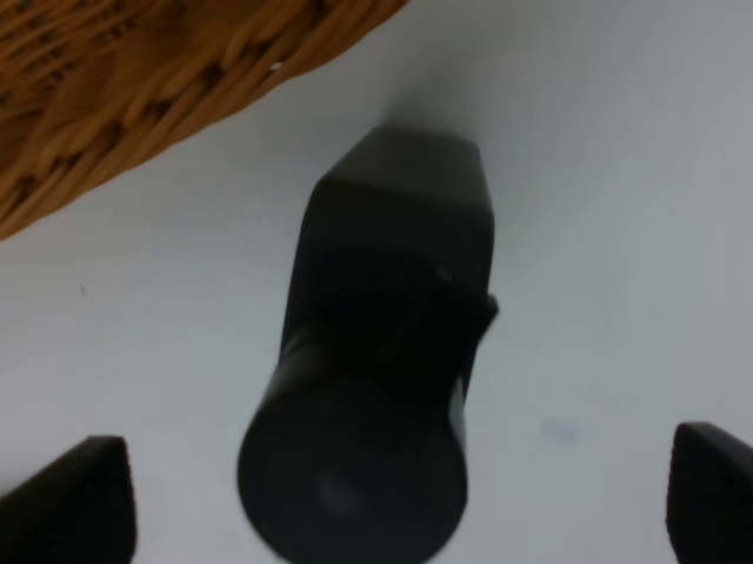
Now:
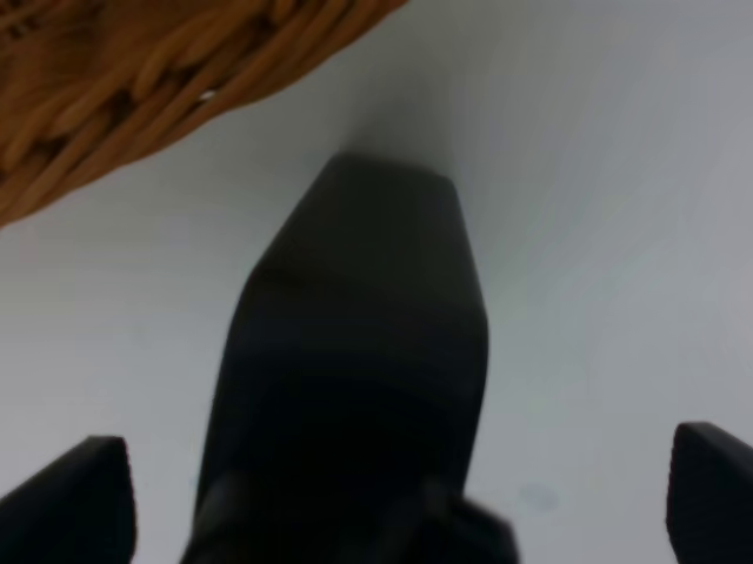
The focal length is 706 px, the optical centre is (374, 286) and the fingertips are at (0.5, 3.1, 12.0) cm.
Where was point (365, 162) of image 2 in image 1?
[403, 132]
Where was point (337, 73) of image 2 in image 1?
[376, 56]
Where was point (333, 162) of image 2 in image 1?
[374, 132]
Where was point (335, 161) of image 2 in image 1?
[378, 129]
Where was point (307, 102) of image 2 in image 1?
[351, 83]
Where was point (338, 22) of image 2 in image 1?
[376, 4]
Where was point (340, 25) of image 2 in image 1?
[377, 6]
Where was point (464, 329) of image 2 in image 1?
[475, 222]
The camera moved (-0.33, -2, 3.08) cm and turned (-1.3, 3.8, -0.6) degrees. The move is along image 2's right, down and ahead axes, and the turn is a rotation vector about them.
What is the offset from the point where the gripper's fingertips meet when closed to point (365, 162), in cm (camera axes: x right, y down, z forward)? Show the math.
In image 1: (403, 132)
Lens distortion: small
Without the rotation = (403, 132) rotated by (1.3, -3.8, 0.6) degrees = (358, 115)
Disparity in y = 115 - 162 = -47 px
Pixels from centre = 115 - 286 = -171 px
Depth = (focal length * move down - pixels from centre * move ahead) / disparity = (706 * (-2) - (-171) * 3.08) / (-47) = (-1412 - (-526.68)) / (-47) = -885.32 / (-47) = 18.8 cm
Right of the camera = (x - centre x) * depth / focal length = (365 - 374) * 18.8 / 706 = -0.2 cm
Down from the camera = (y - centre y) * depth / focal length = (162 - 286) * 18.8 / 706 = -3.3 cm
From the fingertips = (right, down, depth) - fingertips = (-0.2, -3.3, 18.8) - (0.5, 3.1, 12.0) = (-0.7, -6.4, 6.8) cm
Is that point where the fingertips would close? no
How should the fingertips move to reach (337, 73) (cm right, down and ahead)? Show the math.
In image 1: (376, 56)
Lens distortion: small
Without the rotation = (376, 56) rotated by (1.3, -3.8, 0.6) degrees = (331, 37)
Disparity in y = 37 - 73 = -36 px
Pixels from centre = 37 - 286 = -249 px
Depth = (focal length * move down - pixels from centre * move ahead) / disparity = (706 * (-2) - (-249) * 3.08) / (-36) = (-1412 - (-766.92)) / (-36) = -645.08 / (-36) = 17.9 cm
Right of the camera = (x - centre x) * depth / focal length = (337 - 374) * 17.9 / 706 = -0.9 cm
Down from the camera = (y - centre y) * depth / focal length = (73 - 286) * 17.9 / 706 = -5.4 cm
From the fingertips = (right, down, depth) - fingertips = (-0.9, -5.4, 17.9) - (0.5, 3.1, 12.0) = (-1.4, -8.5, 5.9) cm
Is that point where the fingertips would close? no
